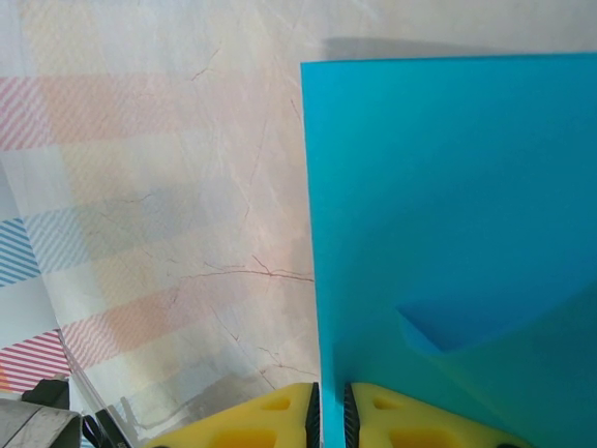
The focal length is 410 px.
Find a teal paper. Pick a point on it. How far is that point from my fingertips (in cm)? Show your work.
Where the fingertips would meet: pixel (332, 403), depth ≈ 9.3 cm
Teal paper: pixel (486, 188), depth ≈ 5.4 cm
Ahead = object depth − fingertip depth = 5.4 − 9.3 = -3.9 cm
Right of the fingertips ≈ 2.0 cm
Down from the fingertips ≈ -4.3 cm
Distance = √(ahead² + right² + down²) = √((-3.9)² + 2.0² + (-4.3)²) = 6.1 cm
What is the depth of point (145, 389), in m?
0.27
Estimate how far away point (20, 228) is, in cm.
54.2
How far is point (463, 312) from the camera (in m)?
0.06
